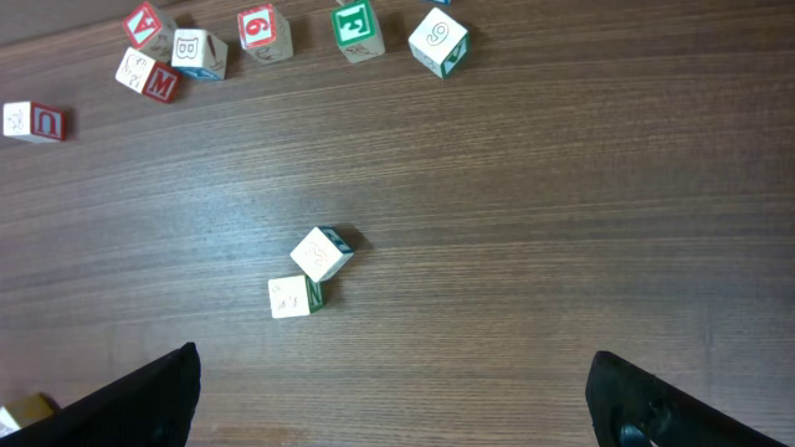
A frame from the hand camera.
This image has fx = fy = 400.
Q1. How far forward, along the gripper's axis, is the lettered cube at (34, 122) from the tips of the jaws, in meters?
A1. 0.284

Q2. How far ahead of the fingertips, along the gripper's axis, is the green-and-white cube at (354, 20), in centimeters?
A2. 25.4

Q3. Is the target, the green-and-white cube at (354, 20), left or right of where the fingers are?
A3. left

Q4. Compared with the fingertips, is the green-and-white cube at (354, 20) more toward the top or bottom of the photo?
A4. top

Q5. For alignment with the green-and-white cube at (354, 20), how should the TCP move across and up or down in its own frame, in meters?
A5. left 0.030 and up 0.084

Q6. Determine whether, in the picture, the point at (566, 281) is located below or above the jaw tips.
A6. above

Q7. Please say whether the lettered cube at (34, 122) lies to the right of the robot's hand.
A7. no

